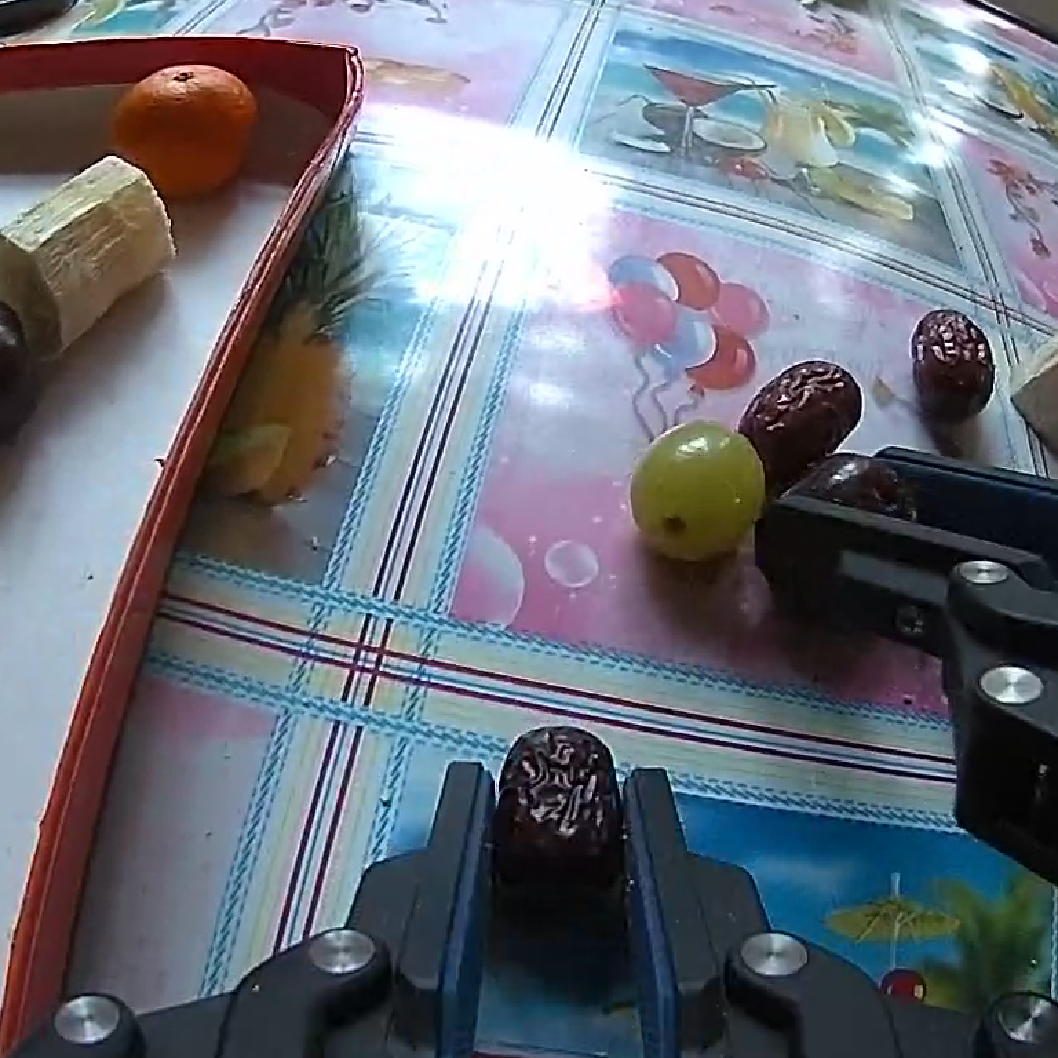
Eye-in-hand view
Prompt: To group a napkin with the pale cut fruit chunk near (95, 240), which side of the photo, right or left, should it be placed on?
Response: left

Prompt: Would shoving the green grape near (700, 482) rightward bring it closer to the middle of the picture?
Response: no

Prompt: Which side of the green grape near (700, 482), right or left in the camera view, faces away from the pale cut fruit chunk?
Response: right

